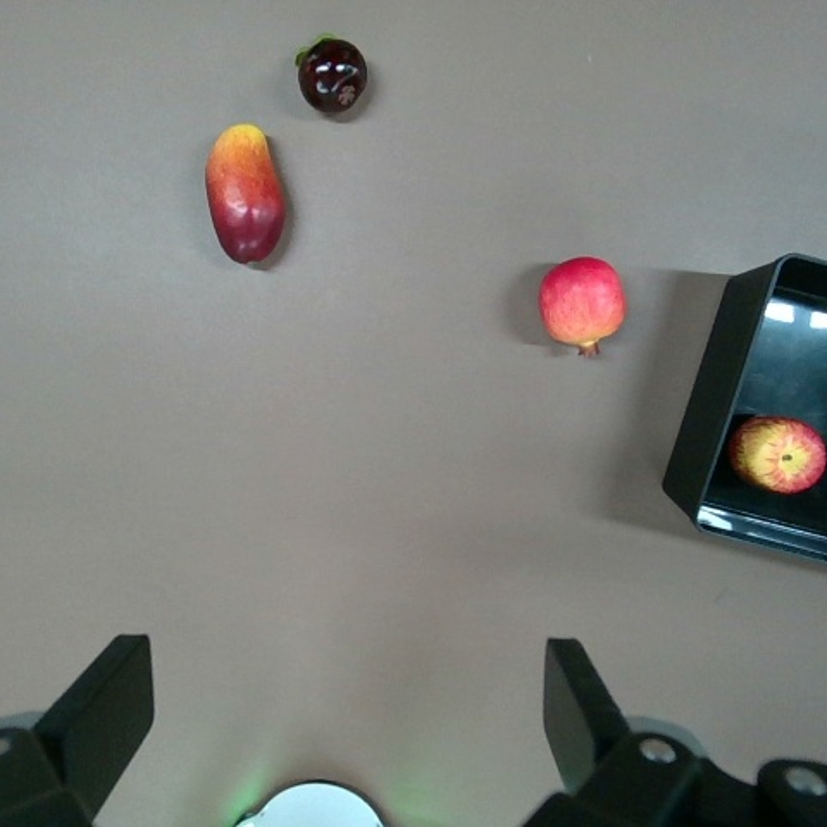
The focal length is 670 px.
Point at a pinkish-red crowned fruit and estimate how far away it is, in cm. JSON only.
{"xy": [581, 297], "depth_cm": 57.2}
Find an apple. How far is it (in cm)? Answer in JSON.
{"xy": [776, 452], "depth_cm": 59.0}
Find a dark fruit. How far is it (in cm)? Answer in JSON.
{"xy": [333, 76], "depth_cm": 57.4}
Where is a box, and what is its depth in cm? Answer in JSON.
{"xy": [810, 335], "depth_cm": 63.7}
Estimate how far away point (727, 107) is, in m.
0.613
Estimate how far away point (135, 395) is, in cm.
67.0
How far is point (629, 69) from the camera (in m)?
0.611
